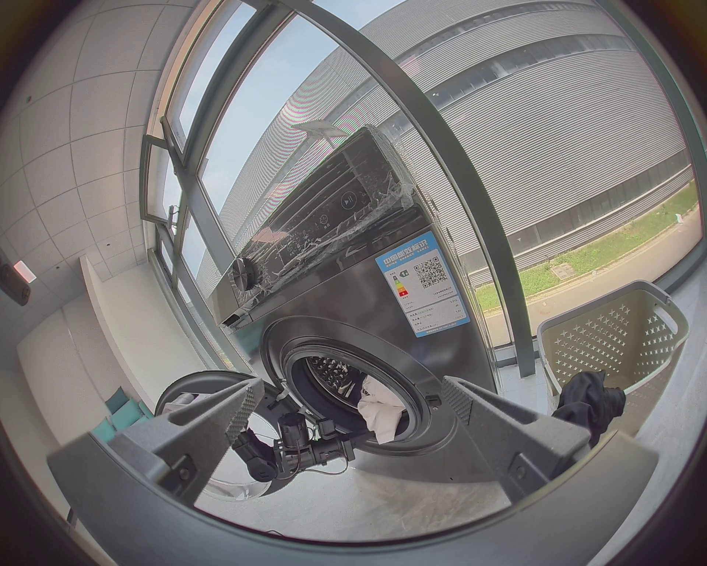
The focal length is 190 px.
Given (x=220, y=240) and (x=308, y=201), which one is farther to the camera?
(x=220, y=240)

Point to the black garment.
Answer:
[590,401]

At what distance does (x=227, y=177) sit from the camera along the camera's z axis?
1.08 meters

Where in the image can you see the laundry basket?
(612, 295)

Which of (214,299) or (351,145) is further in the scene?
(214,299)

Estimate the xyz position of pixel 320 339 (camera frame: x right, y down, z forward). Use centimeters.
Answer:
(-5.5, 9.8, 32.2)

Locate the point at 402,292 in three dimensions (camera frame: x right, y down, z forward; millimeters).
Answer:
(56, 10, 209)

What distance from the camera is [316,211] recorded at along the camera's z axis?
0.21m

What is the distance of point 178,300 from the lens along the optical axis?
9.795ft

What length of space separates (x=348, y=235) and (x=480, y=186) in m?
0.47

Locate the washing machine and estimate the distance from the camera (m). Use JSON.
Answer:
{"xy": [354, 295], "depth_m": 0.240}

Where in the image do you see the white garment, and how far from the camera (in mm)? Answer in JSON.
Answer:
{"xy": [380, 409], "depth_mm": 430}

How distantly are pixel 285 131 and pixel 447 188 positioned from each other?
79.4cm

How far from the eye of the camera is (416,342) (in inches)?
9.05

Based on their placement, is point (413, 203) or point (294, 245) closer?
point (413, 203)

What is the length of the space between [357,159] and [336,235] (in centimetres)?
8.2

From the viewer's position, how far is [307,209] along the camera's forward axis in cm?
21.6

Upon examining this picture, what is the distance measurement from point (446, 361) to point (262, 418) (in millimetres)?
483

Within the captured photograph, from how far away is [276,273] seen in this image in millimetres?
274

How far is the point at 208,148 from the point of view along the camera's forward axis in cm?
107.8

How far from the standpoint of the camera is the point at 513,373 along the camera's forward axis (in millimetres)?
572
